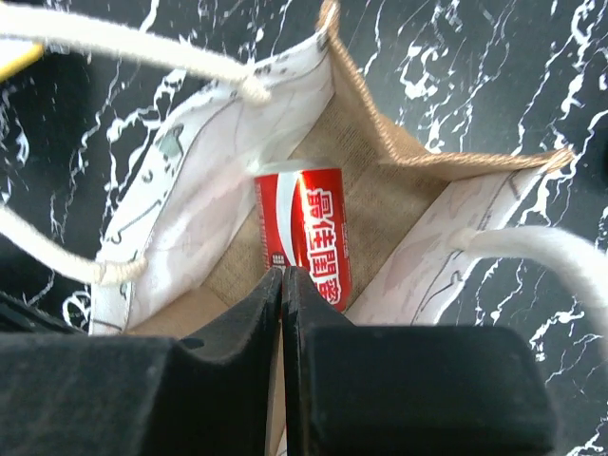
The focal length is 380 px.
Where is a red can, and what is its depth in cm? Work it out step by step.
Pixel: (300, 192)
Edges: (262, 240), (346, 233)
Span in pixels = √((346 − 262)² + (240 − 233)²) = 84 px
Actual span ≈ 5.9 cm
Distance from the camera = focal length × actual span / span in pixels = 380 × 5.9 / 84 = 26.7 cm
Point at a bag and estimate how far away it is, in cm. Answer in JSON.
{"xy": [180, 232], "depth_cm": 22.4}
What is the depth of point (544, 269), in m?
0.305
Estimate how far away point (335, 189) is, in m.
0.259
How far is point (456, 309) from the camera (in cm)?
31.5
